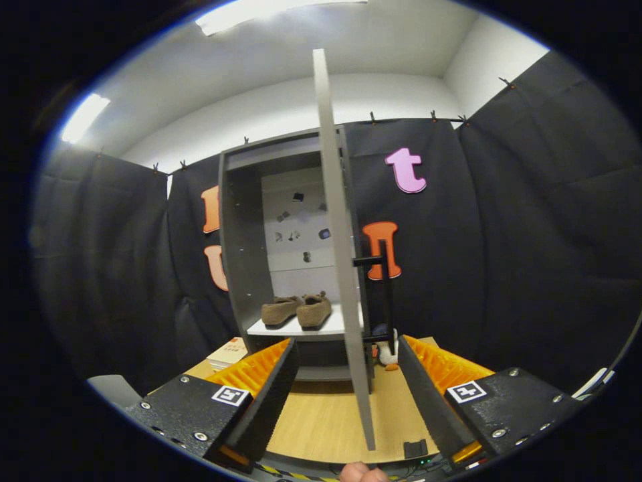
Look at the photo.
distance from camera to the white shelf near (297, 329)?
Roughly 54.8 cm from the viewpoint.
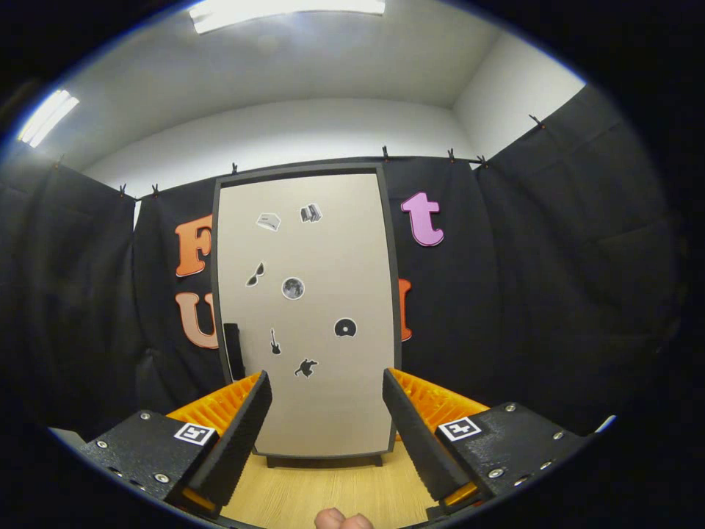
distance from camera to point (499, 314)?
Roughly 89.5 cm from the viewpoint.
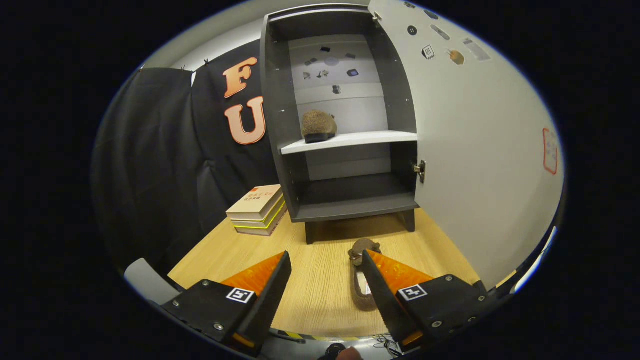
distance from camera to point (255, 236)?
Roughly 53.3 cm from the viewpoint.
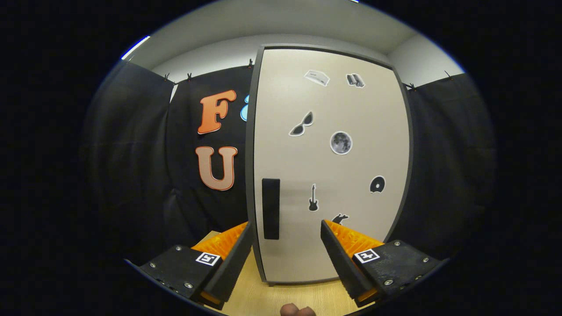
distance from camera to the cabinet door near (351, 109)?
Roughly 24.8 cm from the viewpoint.
